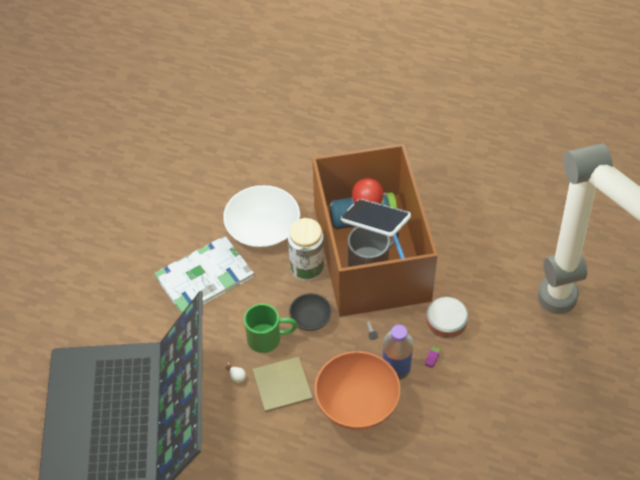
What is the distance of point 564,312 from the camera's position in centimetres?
232.0

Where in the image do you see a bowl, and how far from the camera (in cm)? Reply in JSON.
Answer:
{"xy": [310, 311], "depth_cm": 233.8}

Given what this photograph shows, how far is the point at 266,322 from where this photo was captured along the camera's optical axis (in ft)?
7.593

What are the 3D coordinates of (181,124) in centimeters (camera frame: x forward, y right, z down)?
(266.2, -33.2, -27.7)

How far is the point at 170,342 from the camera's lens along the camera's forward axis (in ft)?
7.312

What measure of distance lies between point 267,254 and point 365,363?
0.362 metres

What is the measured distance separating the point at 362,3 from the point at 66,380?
1.278m

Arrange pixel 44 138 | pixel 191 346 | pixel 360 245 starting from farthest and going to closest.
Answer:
1. pixel 44 138
2. pixel 360 245
3. pixel 191 346

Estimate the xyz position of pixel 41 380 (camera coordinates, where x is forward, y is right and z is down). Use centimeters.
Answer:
(225.7, -56.6, 28.5)

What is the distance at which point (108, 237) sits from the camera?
2467 millimetres

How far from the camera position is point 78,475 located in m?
2.120

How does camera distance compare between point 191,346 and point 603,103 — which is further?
point 603,103

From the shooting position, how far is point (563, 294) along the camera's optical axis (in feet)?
7.527

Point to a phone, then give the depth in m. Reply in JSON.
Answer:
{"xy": [375, 217], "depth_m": 2.297}

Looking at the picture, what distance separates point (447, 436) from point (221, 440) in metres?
0.441

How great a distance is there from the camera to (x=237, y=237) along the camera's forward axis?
2428 millimetres

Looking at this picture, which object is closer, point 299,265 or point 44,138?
point 299,265

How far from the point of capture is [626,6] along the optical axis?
2876 millimetres

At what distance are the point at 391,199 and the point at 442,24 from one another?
64.2 centimetres
